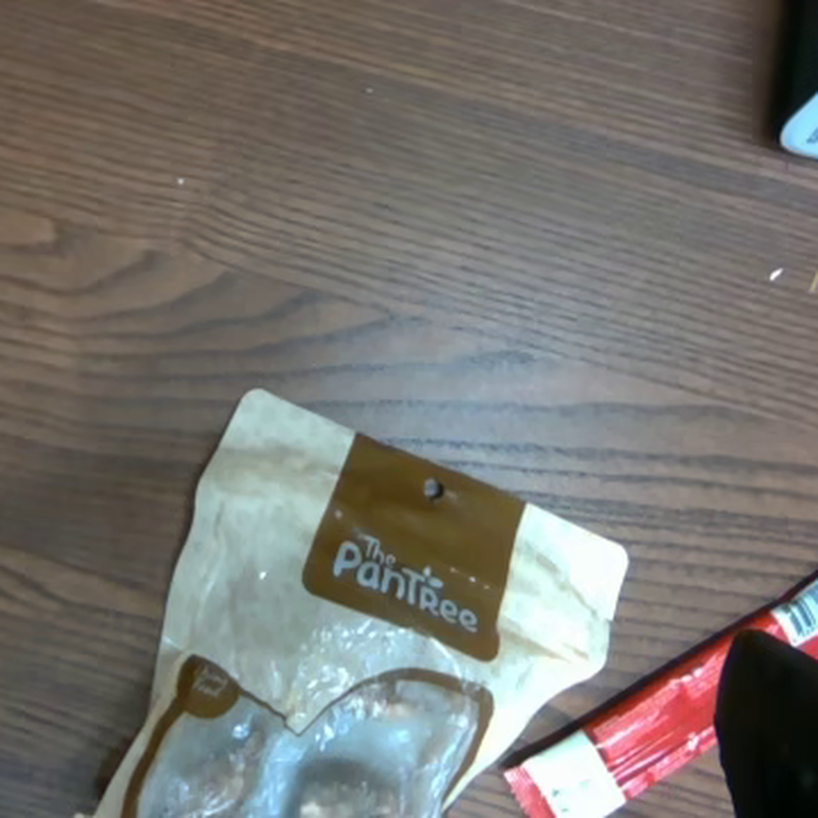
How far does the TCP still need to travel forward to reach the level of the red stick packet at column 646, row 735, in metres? ~0.117 m
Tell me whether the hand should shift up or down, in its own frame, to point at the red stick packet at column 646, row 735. Down
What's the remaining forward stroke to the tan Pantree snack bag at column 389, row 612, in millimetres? ~120 mm
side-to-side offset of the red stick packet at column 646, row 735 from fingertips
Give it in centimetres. 12.0 cm right
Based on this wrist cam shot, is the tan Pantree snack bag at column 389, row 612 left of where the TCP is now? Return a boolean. False
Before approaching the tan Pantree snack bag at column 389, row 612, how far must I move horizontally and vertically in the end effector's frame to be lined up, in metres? 0.024 m right and 0.095 m down
